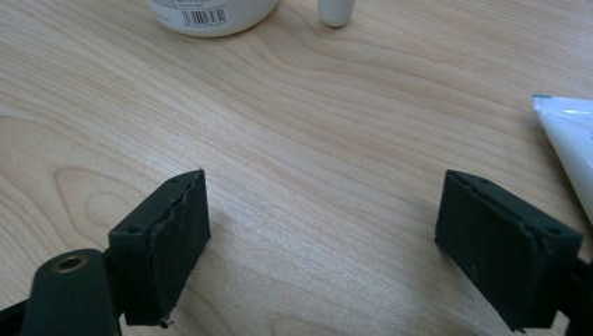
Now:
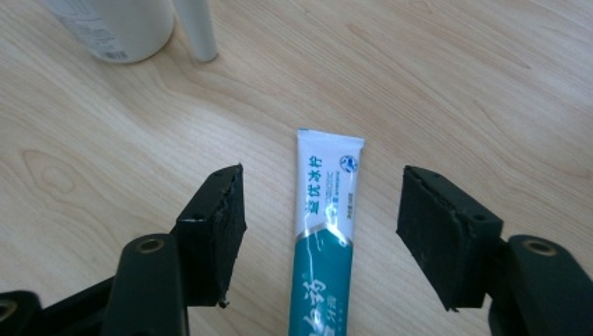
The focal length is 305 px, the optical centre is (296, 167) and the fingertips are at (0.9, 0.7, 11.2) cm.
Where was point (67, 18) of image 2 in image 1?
out of view
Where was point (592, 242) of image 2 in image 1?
out of view
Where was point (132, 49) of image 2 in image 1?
[232, 7]
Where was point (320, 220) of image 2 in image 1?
out of view
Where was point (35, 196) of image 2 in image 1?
[68, 244]
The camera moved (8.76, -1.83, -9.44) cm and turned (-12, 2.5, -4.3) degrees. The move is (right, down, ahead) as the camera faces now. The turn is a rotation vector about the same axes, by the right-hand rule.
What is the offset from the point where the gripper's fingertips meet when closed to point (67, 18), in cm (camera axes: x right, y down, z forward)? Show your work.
Same point in image 1: out of view, so can't triangulate
Depth by eye ≈ 18.0 cm
Right of the camera = (x - centre x) × depth / focal length = (67 - 296) × 18.0 / 305 = -13.5 cm
Down from the camera = (y - centre y) × depth / focal length = (18 - 167) × 18.0 / 305 = -8.8 cm
From the fingertips = (right, down, depth) - fingertips = (-13.5, -8.8, 18.0) - (0.9, 0.7, 11.2) = (-14.4, -9.5, 6.8) cm
Would closing now pinch that exact spot? no
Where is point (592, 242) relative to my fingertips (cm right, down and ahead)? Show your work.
Same point in image 1: out of view, so can't triangulate
Depth by eye ≈ 20.7 cm
Right of the camera ≈ 20.3 cm
Down from the camera ≈ 5.1 cm
From the fingertips = (right, down, depth) - fingertips = (20.3, 5.1, 20.7) - (0.9, 0.7, 11.2) = (19.4, 4.4, 9.5) cm
Would closing now pinch that exact spot? no
